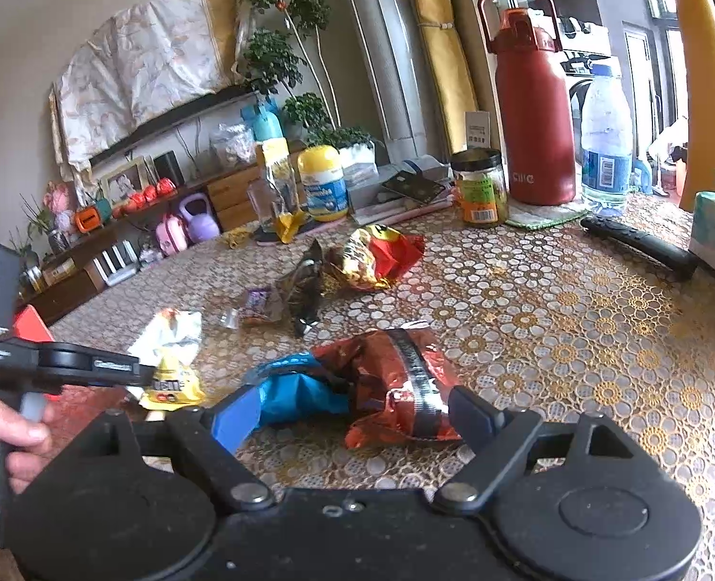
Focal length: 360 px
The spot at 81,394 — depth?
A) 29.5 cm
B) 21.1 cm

A

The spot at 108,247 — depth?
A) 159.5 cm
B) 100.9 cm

A

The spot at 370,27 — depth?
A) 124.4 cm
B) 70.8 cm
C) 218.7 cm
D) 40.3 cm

A

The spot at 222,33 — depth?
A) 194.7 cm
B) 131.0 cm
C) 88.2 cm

B

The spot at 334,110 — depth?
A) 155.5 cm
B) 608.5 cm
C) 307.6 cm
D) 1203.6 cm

A

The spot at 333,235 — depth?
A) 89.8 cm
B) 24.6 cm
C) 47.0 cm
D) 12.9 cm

C

